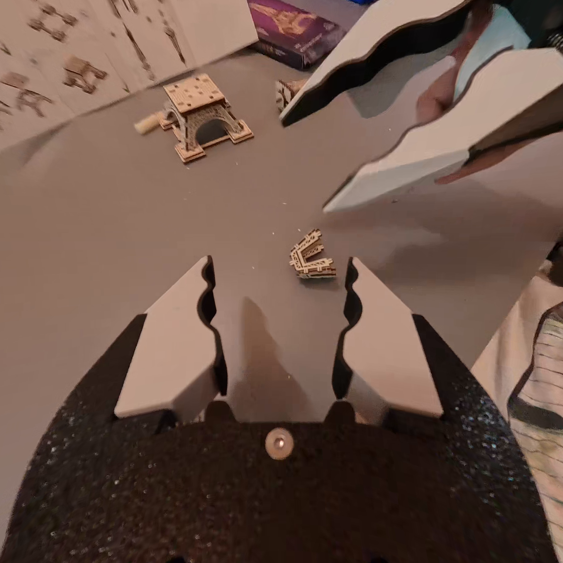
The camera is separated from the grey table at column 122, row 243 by 0.213 m.
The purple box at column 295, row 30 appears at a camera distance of 0.312 m.
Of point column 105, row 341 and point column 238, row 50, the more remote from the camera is point column 238, row 50.
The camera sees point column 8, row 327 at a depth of 0.184 m.
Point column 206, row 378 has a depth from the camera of 0.068 m.
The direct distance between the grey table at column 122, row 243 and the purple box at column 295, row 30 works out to 0.352 m.
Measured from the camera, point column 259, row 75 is 0.305 m away.
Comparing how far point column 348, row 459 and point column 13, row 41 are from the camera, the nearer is point column 348, row 459.
